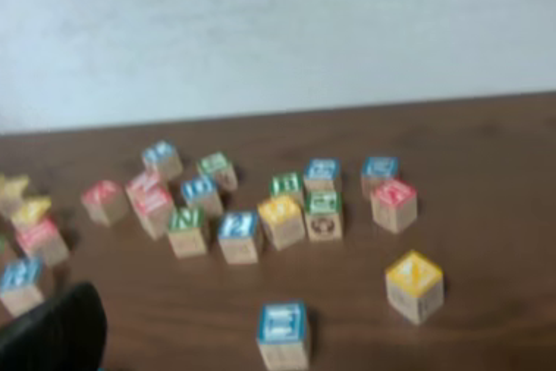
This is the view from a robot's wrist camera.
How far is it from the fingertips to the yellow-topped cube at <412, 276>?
10.3 in
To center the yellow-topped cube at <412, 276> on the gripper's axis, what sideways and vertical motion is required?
2.3 in right and 6.3 in down
